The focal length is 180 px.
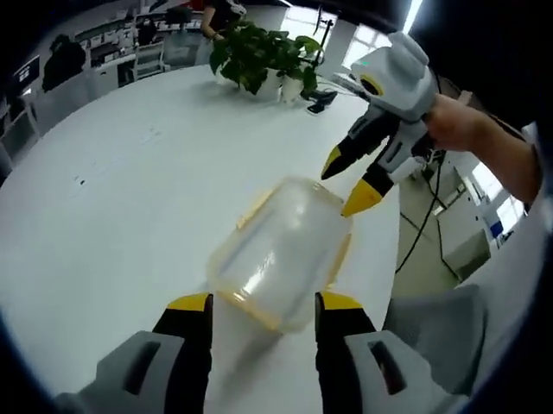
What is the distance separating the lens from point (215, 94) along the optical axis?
0.521 metres

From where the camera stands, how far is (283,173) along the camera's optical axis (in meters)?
0.345

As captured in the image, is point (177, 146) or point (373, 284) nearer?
point (373, 284)

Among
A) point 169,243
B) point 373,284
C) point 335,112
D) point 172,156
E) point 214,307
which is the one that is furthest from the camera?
point 335,112

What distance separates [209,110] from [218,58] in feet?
0.631

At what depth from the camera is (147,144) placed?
0.310 m

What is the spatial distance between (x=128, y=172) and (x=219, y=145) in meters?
0.197

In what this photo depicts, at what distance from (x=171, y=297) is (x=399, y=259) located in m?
1.748

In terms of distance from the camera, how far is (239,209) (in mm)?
273

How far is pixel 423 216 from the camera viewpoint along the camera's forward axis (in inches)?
71.32

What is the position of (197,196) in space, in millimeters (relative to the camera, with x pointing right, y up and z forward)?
(-118, 20, 268)

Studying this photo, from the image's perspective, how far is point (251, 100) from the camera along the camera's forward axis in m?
0.533

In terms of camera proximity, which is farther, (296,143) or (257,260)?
(296,143)

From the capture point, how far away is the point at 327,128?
0.537 metres

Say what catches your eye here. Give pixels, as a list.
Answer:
- white table (112, 198)

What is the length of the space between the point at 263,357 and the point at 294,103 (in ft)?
2.327

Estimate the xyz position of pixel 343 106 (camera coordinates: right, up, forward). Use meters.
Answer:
(0.358, 0.522, 0.779)

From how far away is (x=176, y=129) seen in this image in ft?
1.172
